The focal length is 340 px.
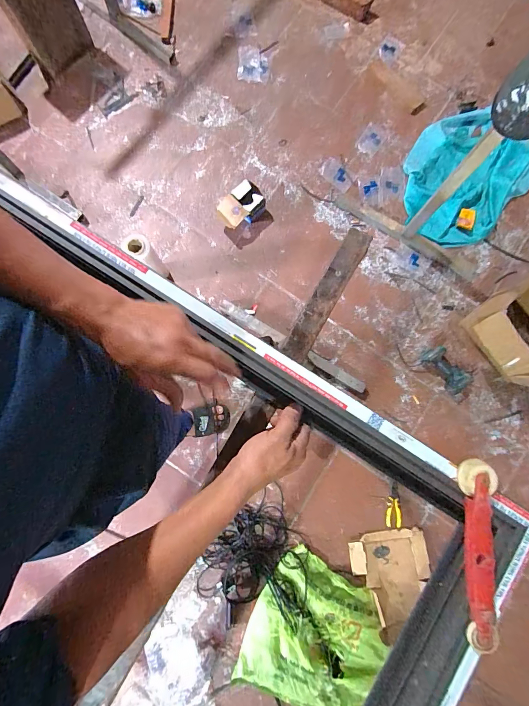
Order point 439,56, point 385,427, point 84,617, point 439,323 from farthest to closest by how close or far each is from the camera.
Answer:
point 439,56 → point 439,323 → point 385,427 → point 84,617

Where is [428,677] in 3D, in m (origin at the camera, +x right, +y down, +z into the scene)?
(0.191, 0.377, 0.393)

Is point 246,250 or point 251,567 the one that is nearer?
point 251,567

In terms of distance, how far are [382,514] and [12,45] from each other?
2.529 meters

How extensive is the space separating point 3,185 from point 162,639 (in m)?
1.426

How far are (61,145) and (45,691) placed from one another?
176.8cm

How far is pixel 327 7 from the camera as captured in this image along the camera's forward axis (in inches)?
60.82

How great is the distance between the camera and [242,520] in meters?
1.238

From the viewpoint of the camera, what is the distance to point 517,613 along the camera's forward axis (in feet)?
4.163

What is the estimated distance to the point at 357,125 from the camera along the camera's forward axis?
1485 mm

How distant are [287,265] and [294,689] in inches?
58.42

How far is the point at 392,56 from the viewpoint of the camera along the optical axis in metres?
1.540

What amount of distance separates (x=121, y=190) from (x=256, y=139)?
24.08 inches

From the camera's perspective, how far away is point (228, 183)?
1419 millimetres

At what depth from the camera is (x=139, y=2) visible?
1.507 m

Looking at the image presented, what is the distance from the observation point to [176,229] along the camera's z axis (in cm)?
139.5

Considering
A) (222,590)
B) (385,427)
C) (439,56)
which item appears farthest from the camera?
(439,56)

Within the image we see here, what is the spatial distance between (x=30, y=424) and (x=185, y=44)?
6.273ft

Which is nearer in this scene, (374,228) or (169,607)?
(169,607)

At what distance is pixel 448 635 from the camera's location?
39.8cm

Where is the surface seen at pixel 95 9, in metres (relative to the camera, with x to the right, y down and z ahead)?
(-0.735, -1.494, 1.471)

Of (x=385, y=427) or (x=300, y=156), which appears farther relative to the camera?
(x=300, y=156)

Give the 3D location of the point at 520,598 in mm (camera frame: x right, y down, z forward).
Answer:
(974, 934, 1287)
